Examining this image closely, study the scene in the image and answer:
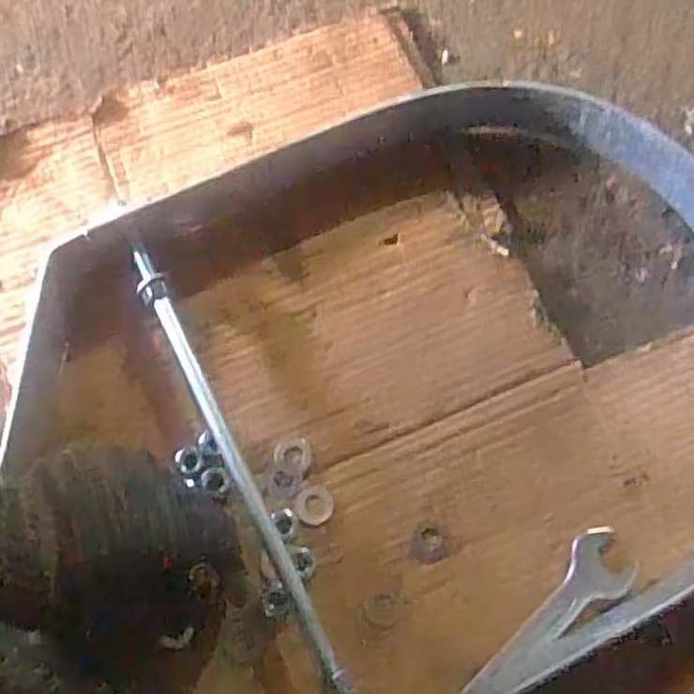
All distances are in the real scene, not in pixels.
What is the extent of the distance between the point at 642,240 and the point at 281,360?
29.3 cm

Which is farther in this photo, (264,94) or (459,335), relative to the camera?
(264,94)

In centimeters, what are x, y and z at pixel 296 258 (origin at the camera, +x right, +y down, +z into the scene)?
(-3.7, -6.5, 50.4)

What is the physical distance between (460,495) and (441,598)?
0.07 meters

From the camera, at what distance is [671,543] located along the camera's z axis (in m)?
0.45

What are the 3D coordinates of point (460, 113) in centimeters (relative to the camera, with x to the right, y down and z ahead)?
(8.5, -17.6, 51.6)

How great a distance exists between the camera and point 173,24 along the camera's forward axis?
58.7 centimetres

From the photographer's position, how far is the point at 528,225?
0.53 meters

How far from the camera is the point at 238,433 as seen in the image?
1.534 ft

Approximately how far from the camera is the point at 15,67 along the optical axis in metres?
0.58

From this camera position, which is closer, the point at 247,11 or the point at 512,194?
the point at 512,194

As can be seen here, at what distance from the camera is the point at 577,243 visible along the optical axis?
1.728ft

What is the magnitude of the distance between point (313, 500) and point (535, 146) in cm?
32.0

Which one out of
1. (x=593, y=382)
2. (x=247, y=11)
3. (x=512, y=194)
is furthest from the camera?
(x=247, y=11)

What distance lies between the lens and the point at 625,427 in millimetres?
473

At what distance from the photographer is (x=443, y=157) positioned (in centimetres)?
52.4

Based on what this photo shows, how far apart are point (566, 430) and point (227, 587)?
0.25 m

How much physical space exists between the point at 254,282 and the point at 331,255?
6.0 centimetres

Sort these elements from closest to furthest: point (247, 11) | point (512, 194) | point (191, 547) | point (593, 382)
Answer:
point (191, 547)
point (593, 382)
point (512, 194)
point (247, 11)

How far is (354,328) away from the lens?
49.2cm

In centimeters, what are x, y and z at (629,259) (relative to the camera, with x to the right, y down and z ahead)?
(21.6, -6.7, 52.4)

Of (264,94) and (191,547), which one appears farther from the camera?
(264,94)

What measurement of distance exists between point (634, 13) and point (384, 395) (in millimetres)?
418
